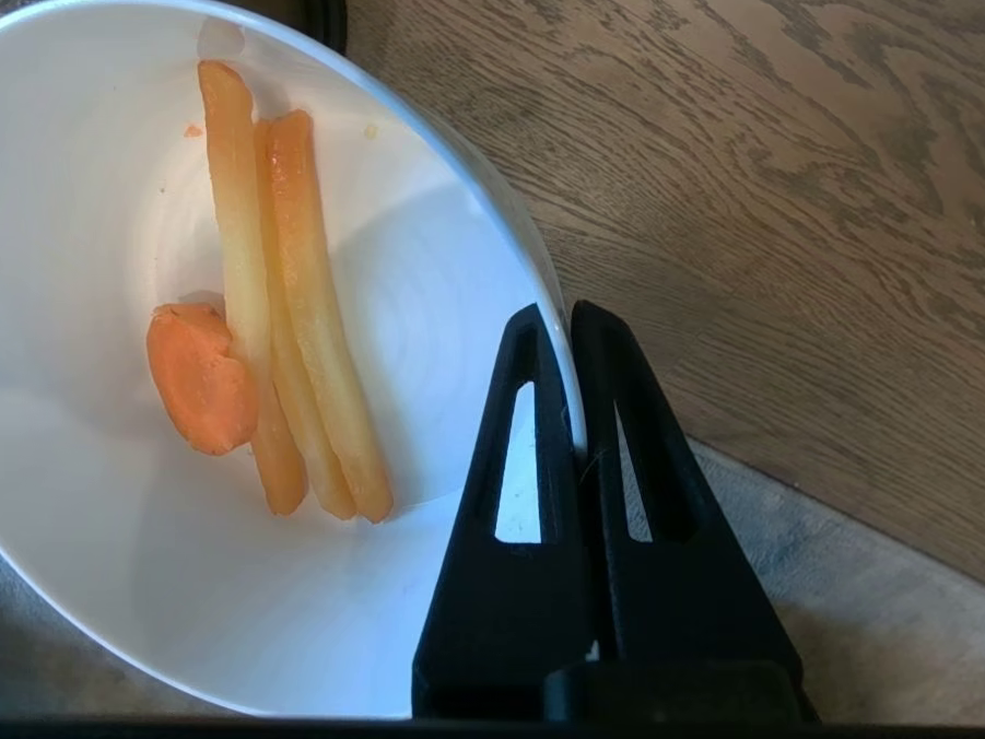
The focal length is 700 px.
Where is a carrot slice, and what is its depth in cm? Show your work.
Position in the image: (305, 267)
Edges: (278, 118), (365, 516)
Apparent size = √((365 − 278)² + (516 − 118)²) = 407 px
True size ≈ 8.1 cm
Depth = focal length × true size / apparent size = 700 × 8.1 / 407 = 13.9 cm
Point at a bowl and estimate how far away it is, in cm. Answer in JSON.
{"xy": [48, 221], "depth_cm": 12.8}
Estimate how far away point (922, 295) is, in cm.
56.4
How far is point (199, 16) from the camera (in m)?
0.10
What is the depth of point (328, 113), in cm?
12.6
